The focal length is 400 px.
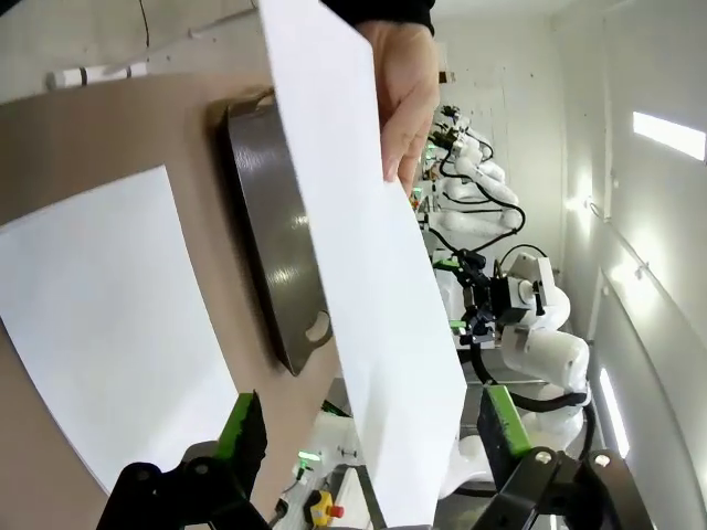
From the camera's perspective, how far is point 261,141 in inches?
20.39

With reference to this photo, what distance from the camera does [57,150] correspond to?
0.229m

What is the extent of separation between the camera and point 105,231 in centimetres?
28.1

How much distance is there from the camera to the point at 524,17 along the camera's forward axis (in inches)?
150.59

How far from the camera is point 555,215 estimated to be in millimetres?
4656

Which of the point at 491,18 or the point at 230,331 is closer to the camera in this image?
the point at 230,331

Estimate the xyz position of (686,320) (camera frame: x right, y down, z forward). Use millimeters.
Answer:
(2268, 352, 2003)

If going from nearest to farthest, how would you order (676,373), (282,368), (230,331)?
1. (230,331)
2. (282,368)
3. (676,373)

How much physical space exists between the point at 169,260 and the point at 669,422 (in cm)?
328.8

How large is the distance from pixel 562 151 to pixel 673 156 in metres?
2.440

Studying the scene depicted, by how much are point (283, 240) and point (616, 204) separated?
11.896 ft

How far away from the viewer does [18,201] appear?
199mm

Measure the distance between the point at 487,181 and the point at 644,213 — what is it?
5.552 ft

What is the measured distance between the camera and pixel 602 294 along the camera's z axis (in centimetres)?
356.2

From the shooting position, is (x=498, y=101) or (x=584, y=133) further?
(x=498, y=101)

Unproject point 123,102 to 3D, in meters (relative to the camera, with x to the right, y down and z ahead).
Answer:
(-0.201, -0.147, 0.290)

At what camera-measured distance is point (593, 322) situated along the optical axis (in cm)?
380.1
